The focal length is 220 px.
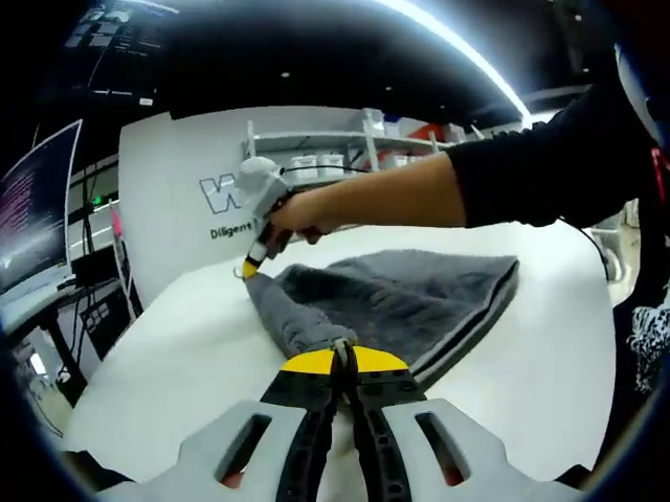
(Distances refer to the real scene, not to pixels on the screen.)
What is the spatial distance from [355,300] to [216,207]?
8.678ft

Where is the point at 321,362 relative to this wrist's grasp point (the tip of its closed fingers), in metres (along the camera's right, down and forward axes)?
(-0.005, 0.002, -0.030)

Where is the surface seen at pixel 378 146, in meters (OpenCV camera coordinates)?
(0.632, -1.654, 3.232)

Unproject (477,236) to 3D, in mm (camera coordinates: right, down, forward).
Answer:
(362, -36, 497)

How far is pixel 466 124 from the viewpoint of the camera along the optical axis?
441.0cm

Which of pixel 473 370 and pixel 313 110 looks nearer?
pixel 473 370

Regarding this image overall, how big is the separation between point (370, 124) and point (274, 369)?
3141 mm

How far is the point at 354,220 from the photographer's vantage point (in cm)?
26.6

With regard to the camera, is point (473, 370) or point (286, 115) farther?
point (286, 115)

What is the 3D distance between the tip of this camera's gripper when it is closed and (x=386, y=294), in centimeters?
13.0

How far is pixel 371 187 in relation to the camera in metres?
0.24

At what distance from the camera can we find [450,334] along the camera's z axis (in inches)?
6.08

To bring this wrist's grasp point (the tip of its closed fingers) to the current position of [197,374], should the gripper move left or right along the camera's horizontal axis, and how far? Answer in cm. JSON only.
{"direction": "left", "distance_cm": 13.6}

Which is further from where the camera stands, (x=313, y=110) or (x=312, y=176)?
(x=313, y=110)

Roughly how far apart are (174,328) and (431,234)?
2.254ft

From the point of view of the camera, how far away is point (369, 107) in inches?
129.72

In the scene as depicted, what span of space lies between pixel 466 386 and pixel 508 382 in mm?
31

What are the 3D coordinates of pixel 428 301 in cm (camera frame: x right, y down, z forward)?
(9.1, 5.2, 20.7)

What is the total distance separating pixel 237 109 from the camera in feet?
7.77

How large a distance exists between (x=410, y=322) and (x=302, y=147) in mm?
2984

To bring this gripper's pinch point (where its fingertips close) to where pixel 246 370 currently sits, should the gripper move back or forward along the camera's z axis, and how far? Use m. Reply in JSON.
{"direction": "forward", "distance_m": 0.046}

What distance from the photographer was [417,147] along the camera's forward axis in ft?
11.53

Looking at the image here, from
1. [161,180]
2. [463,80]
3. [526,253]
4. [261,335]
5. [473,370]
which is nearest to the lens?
[473,370]

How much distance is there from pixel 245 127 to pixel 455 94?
3.67m

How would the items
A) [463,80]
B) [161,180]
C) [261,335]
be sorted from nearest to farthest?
[261,335] → [161,180] → [463,80]

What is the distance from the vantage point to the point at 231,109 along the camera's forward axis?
2335mm

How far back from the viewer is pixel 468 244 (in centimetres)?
44.5
